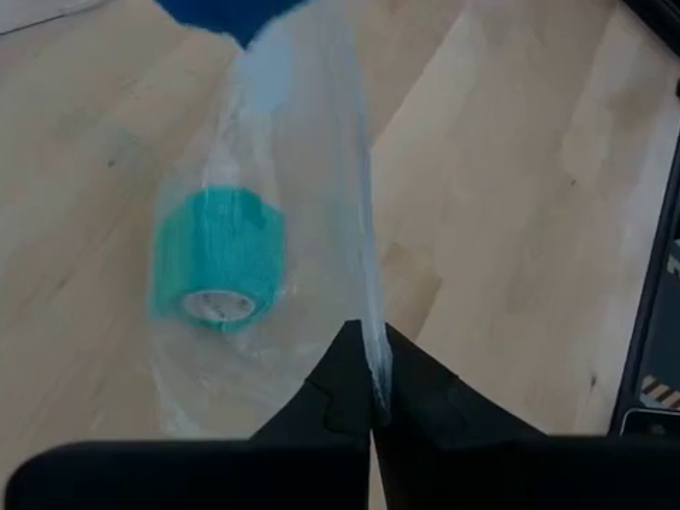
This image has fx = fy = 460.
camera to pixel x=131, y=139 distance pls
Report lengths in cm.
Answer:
23.6
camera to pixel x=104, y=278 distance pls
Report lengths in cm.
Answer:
21.4
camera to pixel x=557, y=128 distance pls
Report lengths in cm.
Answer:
38.4
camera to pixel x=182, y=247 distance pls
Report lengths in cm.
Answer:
20.6
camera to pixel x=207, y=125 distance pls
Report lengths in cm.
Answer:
25.6
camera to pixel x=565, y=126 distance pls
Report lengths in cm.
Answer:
38.9
